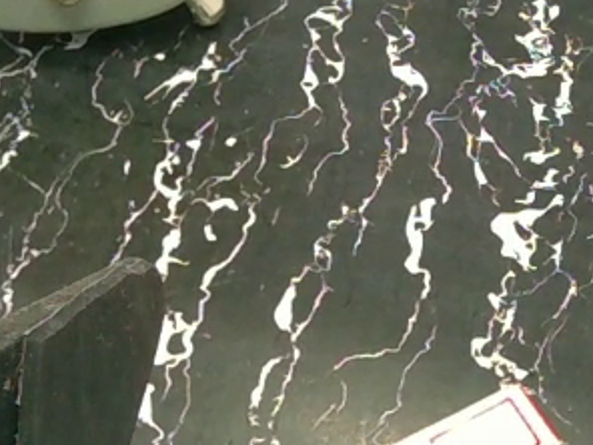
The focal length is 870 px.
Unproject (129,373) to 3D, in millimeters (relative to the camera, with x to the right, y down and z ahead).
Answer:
(-25, 23, 142)

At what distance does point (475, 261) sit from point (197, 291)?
14.4 cm

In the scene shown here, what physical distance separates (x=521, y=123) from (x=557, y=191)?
0.06 metres

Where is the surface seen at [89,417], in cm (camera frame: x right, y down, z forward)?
(-2.7, 2.6, 12.6)

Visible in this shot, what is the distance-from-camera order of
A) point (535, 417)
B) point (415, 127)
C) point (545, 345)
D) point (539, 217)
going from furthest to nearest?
point (415, 127)
point (539, 217)
point (545, 345)
point (535, 417)

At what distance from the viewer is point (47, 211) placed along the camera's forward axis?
0.49m

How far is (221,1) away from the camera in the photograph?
575 mm

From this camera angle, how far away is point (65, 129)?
20.89 inches

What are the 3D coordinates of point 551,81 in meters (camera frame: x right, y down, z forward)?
(0.165, -0.091, 0.541)

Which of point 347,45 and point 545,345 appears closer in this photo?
point 545,345

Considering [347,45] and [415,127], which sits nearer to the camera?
[415,127]

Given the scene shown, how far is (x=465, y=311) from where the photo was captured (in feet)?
1.43

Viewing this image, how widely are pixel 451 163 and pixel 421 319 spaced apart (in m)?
0.11

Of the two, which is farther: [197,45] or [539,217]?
[197,45]

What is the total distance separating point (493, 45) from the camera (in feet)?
1.86

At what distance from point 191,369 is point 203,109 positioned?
17.7 cm

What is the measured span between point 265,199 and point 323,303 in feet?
0.25

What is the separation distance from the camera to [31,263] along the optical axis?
1.542ft

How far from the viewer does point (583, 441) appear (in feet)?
1.28

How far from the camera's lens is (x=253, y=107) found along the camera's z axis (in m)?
0.54

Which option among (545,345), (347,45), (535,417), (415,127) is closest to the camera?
(535,417)

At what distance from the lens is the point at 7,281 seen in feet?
1.52

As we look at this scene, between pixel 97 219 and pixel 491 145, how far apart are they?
22.6cm
